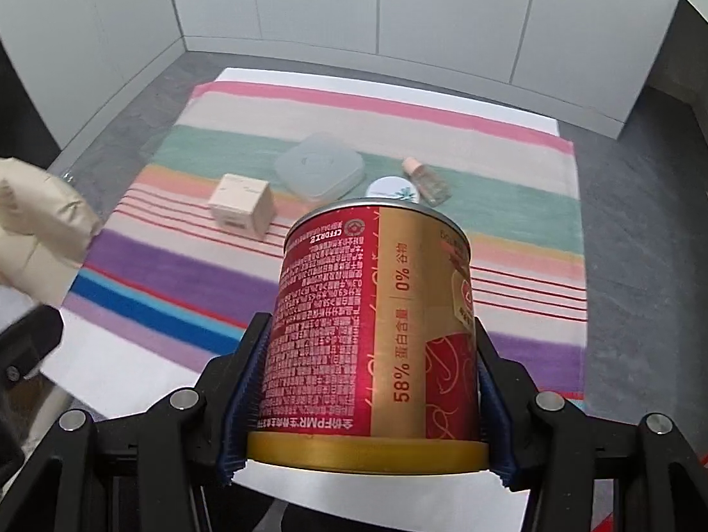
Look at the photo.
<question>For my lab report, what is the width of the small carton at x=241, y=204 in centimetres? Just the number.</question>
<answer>6.8</answer>
